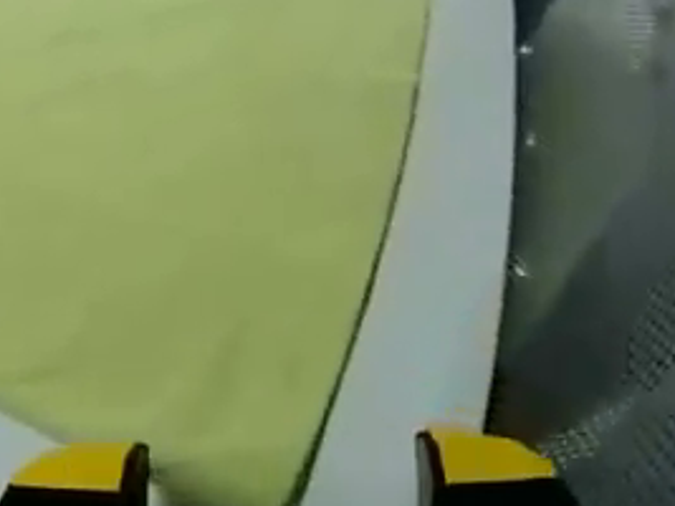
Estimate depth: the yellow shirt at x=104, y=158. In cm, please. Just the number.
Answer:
19
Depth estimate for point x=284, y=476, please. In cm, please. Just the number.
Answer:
14
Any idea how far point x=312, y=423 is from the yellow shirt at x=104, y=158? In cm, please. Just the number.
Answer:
12
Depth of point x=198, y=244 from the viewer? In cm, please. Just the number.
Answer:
17
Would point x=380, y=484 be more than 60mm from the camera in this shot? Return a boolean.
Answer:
True
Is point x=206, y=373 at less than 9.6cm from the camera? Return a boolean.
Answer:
False
